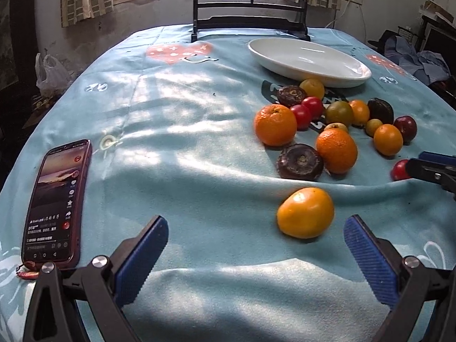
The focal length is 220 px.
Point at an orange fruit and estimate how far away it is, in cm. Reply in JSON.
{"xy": [276, 121], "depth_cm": 21.3}
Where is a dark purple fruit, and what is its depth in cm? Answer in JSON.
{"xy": [301, 162], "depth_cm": 19.1}
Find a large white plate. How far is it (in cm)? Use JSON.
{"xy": [295, 59], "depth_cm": 44.2}
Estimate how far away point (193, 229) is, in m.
0.155
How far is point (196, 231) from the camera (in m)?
0.154
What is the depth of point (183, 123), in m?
0.251
